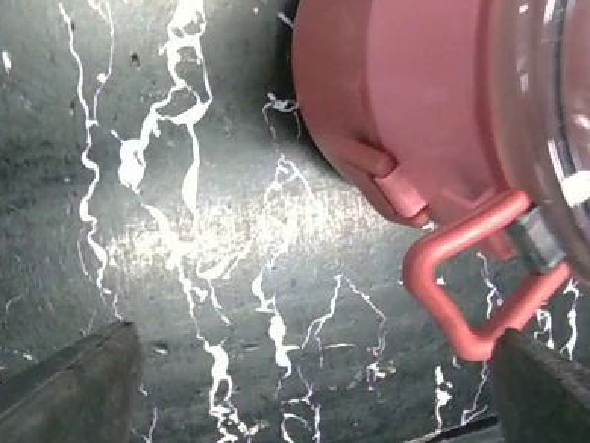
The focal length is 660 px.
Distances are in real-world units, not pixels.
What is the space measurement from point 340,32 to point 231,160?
0.090 metres

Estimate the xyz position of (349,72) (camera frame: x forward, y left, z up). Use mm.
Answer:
(240, -20, 54)

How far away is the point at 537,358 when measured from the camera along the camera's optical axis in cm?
11.5

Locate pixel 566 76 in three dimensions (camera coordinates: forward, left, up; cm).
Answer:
(15.9, -6.6, 3.5)

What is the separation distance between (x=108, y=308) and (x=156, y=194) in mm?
58

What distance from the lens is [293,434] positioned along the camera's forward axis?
0.355 meters

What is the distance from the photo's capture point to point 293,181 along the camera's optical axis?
326 mm

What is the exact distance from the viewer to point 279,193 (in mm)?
324

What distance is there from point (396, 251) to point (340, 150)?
0.111 meters

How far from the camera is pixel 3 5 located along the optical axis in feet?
0.885

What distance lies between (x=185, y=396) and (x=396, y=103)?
0.193m

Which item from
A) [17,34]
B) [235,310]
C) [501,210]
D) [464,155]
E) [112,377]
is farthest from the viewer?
[235,310]

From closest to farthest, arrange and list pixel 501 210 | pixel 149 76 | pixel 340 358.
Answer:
pixel 501 210
pixel 149 76
pixel 340 358

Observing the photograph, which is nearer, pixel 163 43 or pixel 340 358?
pixel 163 43

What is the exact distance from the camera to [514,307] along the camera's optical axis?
169mm

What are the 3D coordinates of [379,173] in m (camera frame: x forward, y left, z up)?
(0.226, -0.029, 0.016)

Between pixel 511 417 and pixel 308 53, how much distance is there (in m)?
0.191

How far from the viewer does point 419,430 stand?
1.259ft

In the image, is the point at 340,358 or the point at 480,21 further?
the point at 340,358

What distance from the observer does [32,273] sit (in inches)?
11.56

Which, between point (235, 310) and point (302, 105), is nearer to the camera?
point (302, 105)

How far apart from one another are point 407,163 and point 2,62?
0.171 m

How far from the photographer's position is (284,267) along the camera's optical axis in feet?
1.093
